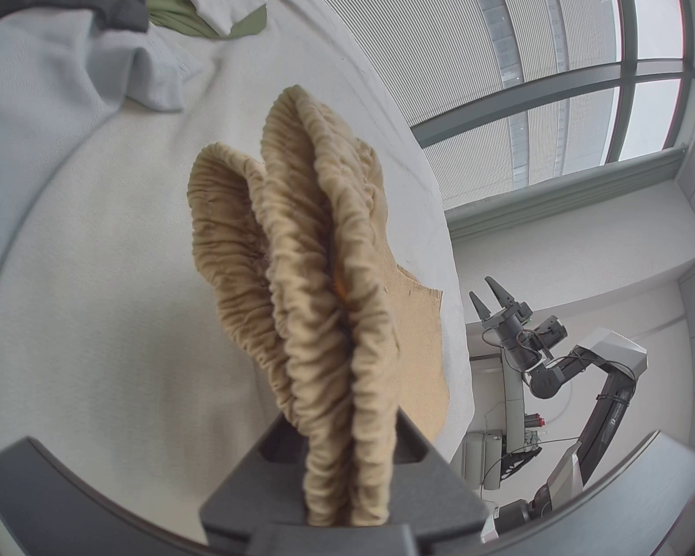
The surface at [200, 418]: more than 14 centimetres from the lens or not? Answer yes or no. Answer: no
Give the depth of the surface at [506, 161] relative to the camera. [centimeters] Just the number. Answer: 127.7
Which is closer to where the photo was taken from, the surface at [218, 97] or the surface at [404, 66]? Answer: surface at [218, 97]
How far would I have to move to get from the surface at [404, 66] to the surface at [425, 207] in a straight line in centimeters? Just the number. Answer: 83.5
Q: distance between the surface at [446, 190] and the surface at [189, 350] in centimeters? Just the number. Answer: 183.0
